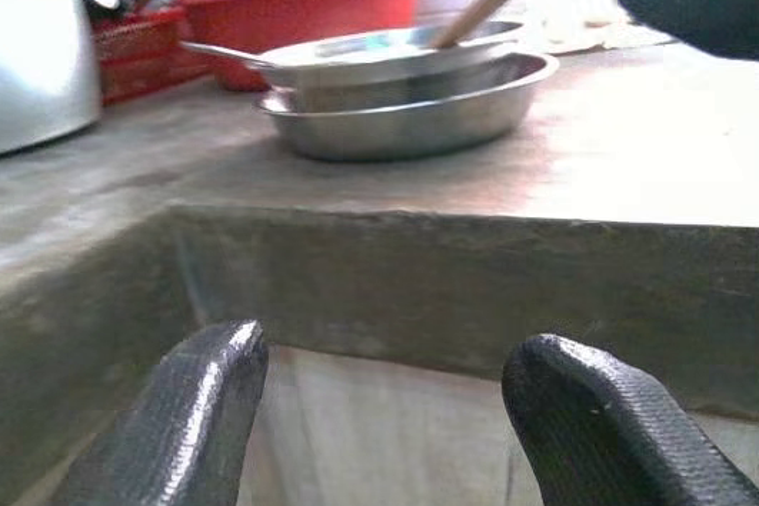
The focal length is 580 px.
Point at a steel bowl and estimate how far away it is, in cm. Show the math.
Pixel: (415, 130)
Edge pixels: (280, 135), (533, 92)
Span in pixels = sqrt((533 - 280)^2 + (135 - 92)^2) = 257 px
True span ≈ 13.4 cm
Depth = focal length * true span / span in pixels = 580 * 13.4 / 257 = 30.2 cm
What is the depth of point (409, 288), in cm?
25.0
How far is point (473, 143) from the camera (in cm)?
30.2
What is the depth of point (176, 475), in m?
0.060
